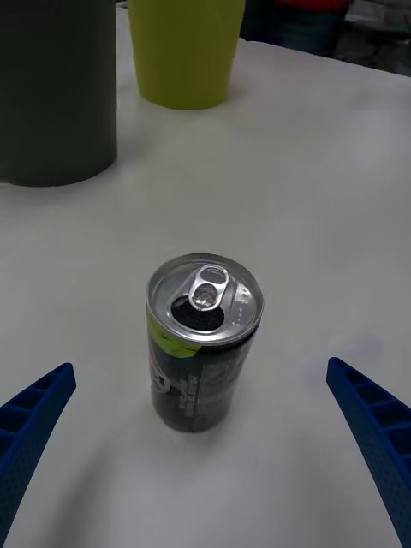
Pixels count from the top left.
<question>will need to grip the can @ (204, 343), how wide is it
Options: 1.2 inches | 5.1 inches | 1.9 inches | 3.1 inches</question>
<answer>1.9 inches</answer>
<question>How much distance separates the camera from the can @ (204, 343)?
Options: 7.7 inches | 5.3 inches | 3.7 inches | 11.3 inches</question>
<answer>5.3 inches</answer>
